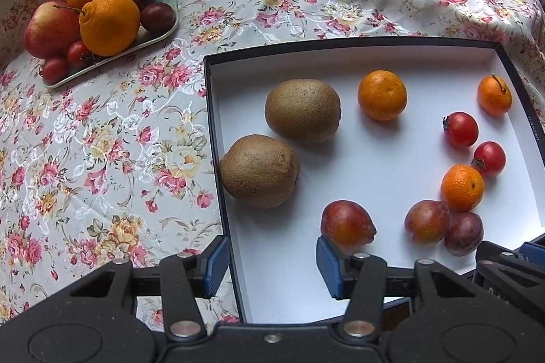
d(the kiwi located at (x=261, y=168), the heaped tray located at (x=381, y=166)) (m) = 0.108
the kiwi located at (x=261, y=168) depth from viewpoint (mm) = 184
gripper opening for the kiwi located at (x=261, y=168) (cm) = 5.0
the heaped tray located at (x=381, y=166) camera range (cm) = 23.2
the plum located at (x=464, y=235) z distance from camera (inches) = 7.5
